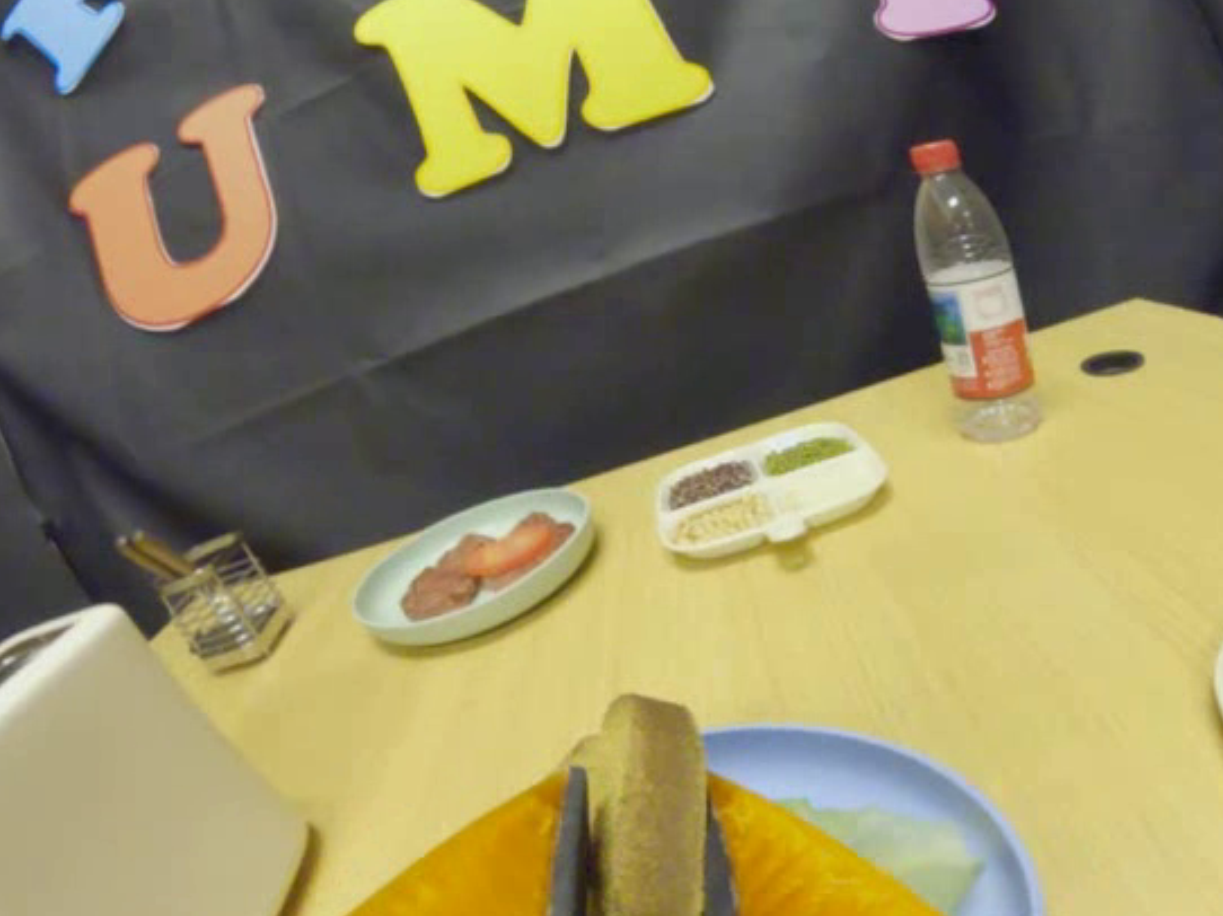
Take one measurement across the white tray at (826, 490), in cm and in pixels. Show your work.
Real span ≈ 16.7 cm
Opposite edges: (657, 529), (879, 455)
Apparent span = √((879 - 657)² + (529 - 455)²) = 234 px
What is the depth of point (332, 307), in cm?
75.5
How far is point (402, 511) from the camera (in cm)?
82.4
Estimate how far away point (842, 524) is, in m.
0.45
